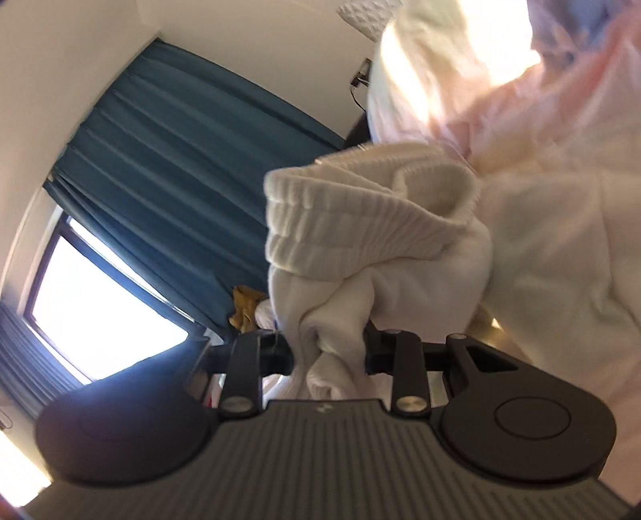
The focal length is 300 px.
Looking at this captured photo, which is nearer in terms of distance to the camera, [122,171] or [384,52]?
[384,52]

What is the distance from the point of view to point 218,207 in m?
1.631

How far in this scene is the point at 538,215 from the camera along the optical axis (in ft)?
0.533

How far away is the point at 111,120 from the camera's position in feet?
4.820

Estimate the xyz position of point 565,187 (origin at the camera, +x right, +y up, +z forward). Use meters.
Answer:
(0.161, 0.043, 0.150)

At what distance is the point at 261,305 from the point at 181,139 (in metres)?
1.168

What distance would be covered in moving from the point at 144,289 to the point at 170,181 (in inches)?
29.36

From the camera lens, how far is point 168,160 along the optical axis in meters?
1.570

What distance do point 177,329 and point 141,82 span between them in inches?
68.03

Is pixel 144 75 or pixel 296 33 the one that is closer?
pixel 296 33

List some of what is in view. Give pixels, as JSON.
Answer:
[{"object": "bunched cream sock", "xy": [361, 240]}]

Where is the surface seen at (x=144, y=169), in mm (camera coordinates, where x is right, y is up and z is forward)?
(-1112, 501, 1533)

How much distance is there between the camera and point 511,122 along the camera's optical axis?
0.268 m

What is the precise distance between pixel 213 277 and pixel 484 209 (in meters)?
1.559

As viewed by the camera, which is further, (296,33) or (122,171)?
(122,171)

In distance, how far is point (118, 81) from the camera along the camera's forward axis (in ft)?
4.815

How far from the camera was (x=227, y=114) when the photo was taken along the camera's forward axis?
5.400 ft

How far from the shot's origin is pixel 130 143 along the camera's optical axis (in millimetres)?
1513
